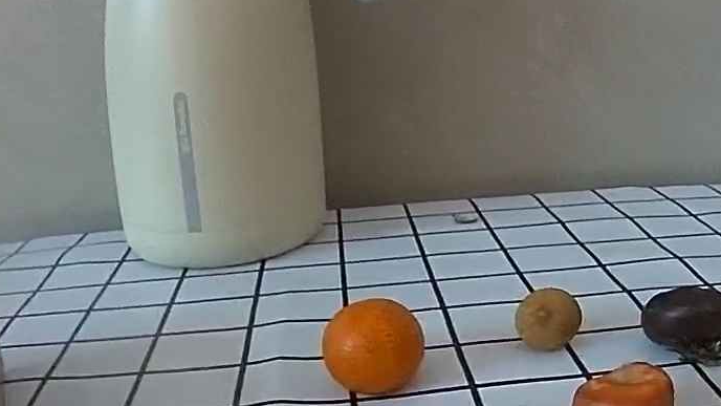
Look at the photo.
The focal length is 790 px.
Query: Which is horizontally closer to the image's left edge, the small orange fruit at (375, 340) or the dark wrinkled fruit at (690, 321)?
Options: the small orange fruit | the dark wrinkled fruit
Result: the small orange fruit
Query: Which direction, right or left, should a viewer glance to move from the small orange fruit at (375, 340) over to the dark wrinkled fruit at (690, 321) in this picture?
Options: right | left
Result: right
